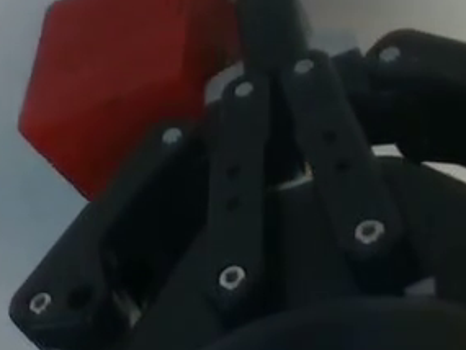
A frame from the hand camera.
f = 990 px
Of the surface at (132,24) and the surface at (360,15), the surface at (132,24) is higher.
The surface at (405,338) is 15.0 cm above the tabletop.
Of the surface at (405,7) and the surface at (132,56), the surface at (405,7) is lower.
